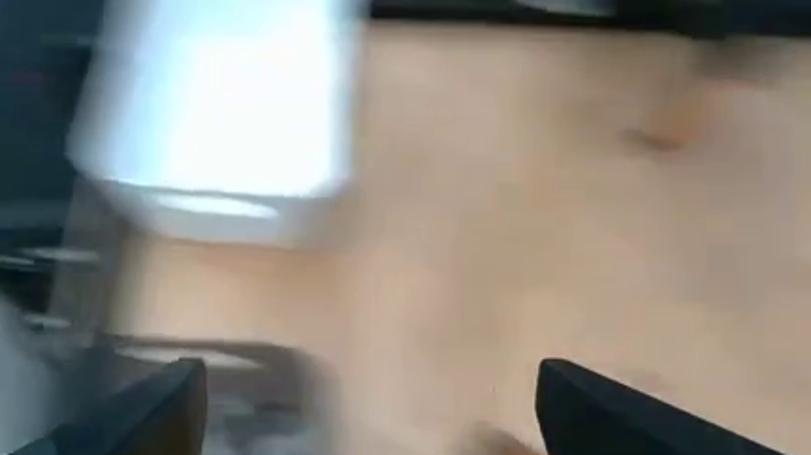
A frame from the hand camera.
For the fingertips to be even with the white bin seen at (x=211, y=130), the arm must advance 27.8 centimetres.
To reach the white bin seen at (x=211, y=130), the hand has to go left.
